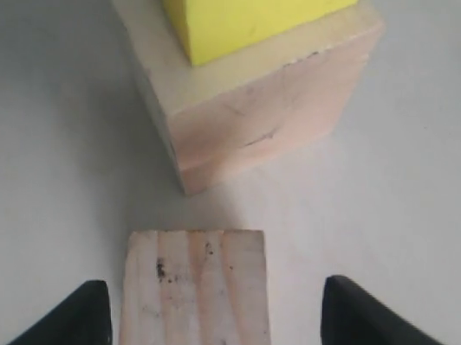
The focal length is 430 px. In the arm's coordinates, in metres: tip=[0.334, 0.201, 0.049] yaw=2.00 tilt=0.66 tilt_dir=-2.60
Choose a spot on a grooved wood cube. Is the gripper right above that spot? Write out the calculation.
Grooved wood cube: pixel (196, 306)
Going straight down, the gripper lands at: (219, 312)
Offset right in the picture ~ -0.008 m
Offset up in the picture ~ 0.002 m
Picture right, in the arm's axes = (cos(yaw), sin(yaw)) = (cos(2.00), sin(2.00)) = (-0.416, 0.909)
Picture up, in the arm's axes = (-sin(yaw), cos(yaw)) = (-0.909, -0.416)
Move = offset right * picture right + offset up * picture up = -0.008 * (-0.416, 0.909) + 0.002 * (-0.909, -0.416) = (0.002, -0.008) m
Goal = tip + move = (0.334, 0.201) + (0.002, -0.008) = (0.336, 0.193) m
Length of the move = sqrt(0.002**2 + (-0.008)**2) = 0.008 m
Lined up (within 0.02 m)? 0.008 < 0.02, so yes
